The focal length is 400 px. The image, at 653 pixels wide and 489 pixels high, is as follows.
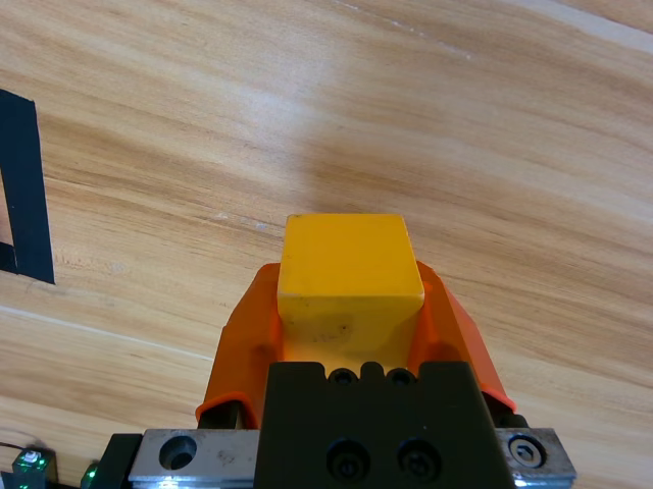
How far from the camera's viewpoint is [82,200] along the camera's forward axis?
19.2 centimetres

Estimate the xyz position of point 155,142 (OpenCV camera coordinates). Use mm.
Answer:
(-75, -49, 174)

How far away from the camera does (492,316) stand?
0.212 m

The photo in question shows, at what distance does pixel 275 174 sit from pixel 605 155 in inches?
5.47

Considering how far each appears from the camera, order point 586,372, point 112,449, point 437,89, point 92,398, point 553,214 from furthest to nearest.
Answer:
point 92,398 → point 586,372 → point 553,214 → point 437,89 → point 112,449

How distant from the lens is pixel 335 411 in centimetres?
7.3

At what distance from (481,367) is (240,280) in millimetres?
143

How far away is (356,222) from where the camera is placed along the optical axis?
13.5 cm

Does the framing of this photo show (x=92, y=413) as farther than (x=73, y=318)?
Yes

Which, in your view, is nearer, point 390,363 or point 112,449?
point 112,449

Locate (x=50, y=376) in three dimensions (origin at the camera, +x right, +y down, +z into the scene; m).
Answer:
(-0.186, 0.083, 0.266)

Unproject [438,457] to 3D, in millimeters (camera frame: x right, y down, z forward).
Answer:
(18, 34, 65)

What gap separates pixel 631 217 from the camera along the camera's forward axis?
177mm

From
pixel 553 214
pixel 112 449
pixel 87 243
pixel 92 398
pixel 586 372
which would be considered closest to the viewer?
pixel 112 449

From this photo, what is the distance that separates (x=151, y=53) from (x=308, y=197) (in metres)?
0.085

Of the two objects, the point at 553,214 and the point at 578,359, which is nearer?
the point at 553,214

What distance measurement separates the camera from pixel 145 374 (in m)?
0.257

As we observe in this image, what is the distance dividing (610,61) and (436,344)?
129 millimetres

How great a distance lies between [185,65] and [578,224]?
0.183 meters

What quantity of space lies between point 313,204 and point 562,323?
148 millimetres

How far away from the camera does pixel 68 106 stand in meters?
0.168

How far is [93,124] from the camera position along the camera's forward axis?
17.2 cm

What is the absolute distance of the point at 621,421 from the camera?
0.251m
